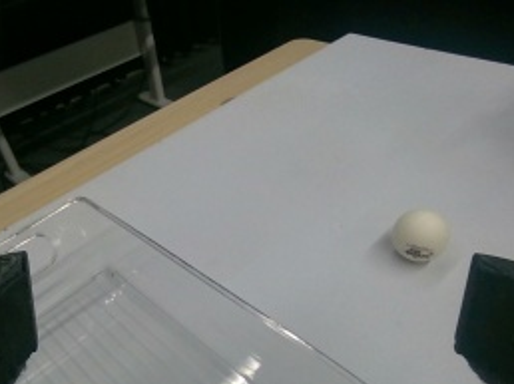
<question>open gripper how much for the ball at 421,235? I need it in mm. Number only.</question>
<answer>40</answer>
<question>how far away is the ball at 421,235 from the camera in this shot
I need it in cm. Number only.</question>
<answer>31.1</answer>
